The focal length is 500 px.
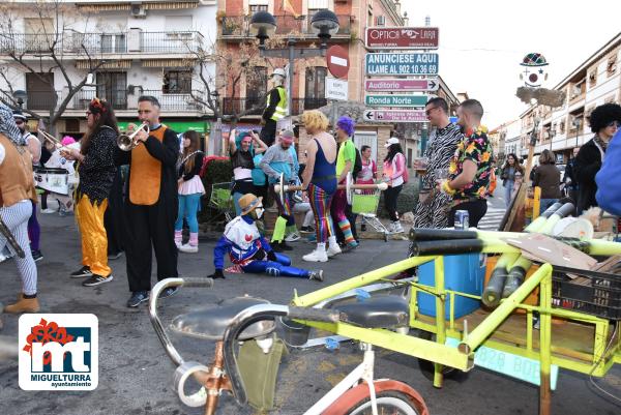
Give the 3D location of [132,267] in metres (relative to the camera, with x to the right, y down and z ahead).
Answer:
(-1.63, 0.55, 4.59)

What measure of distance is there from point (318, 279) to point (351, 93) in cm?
2672

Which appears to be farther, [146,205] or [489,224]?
[489,224]

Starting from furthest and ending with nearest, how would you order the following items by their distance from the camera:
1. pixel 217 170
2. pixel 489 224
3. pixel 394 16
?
pixel 394 16 → pixel 489 224 → pixel 217 170

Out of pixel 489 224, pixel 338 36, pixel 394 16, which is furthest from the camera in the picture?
pixel 394 16

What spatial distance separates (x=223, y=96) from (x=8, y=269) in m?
26.9

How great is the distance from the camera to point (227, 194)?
8.40m

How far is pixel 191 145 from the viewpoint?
7.39 m

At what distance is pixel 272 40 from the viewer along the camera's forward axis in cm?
2664

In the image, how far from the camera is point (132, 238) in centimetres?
455

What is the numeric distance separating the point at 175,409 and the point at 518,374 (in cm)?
185

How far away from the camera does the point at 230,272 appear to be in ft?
19.9

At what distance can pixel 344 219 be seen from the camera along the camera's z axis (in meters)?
7.74

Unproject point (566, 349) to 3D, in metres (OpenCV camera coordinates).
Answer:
(1.22, 0.67, 2.38)

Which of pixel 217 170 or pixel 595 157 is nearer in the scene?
pixel 595 157

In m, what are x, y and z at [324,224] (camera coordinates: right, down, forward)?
(0.19, 0.22, 6.72)

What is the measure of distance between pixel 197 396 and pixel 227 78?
30393 millimetres

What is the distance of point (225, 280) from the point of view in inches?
223

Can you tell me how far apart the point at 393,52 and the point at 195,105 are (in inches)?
912

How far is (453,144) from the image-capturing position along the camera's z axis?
182 inches

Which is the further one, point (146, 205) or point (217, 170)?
point (217, 170)

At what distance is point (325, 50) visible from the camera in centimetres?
866

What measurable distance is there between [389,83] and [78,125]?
96.9 feet
